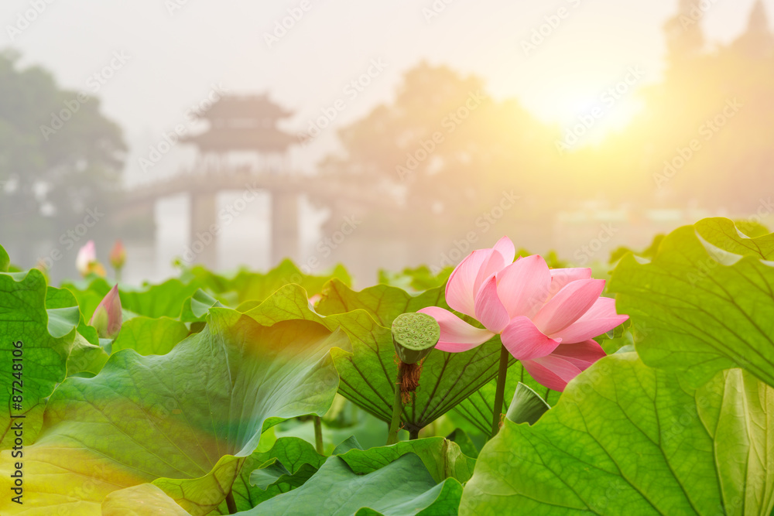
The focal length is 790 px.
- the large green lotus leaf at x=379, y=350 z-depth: 47.3 inches.
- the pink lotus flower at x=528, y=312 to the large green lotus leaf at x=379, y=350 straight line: 9.1 inches.
